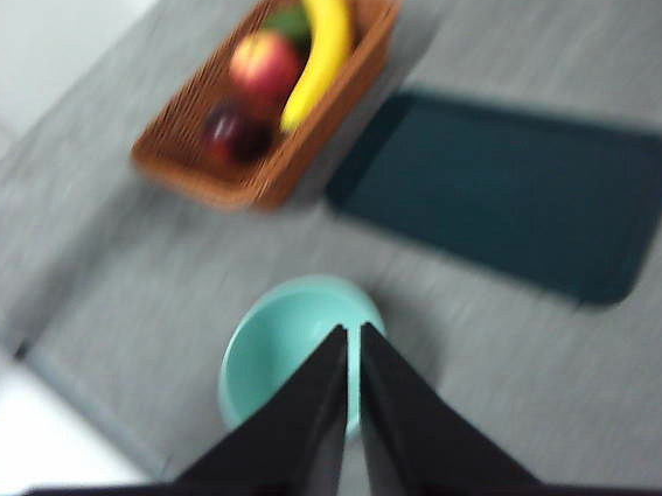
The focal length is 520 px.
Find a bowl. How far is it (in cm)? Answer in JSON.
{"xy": [297, 314], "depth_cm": 40.4}
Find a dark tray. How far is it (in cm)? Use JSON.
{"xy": [554, 201], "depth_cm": 41.0}
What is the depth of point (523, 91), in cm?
48.4
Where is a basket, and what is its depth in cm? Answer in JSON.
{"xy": [167, 152], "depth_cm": 56.6}
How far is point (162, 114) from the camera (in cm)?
56.2
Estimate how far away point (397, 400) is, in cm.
8.5
